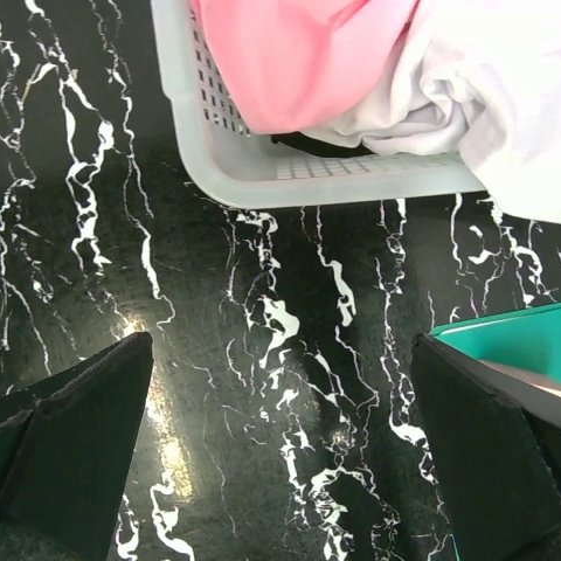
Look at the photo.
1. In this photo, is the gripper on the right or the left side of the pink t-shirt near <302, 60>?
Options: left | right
left
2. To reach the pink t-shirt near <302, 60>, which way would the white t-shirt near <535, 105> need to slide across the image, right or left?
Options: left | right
left
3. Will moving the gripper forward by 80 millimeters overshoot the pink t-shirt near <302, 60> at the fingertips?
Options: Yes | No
No
